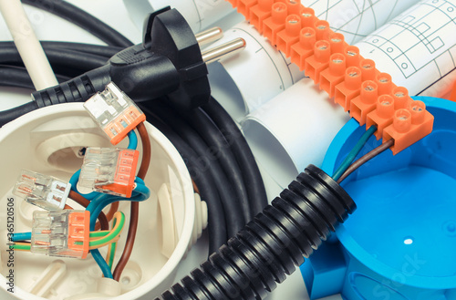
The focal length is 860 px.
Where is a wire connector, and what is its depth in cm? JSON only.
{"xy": [114, 112], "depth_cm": 33.9}
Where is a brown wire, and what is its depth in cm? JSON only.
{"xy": [134, 205], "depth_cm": 34.8}
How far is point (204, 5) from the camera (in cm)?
42.0
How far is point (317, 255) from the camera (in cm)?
35.5
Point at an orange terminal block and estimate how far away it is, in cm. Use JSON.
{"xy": [409, 126], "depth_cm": 35.0}
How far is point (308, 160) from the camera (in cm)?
37.4
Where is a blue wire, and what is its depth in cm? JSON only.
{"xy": [101, 203], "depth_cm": 33.3}
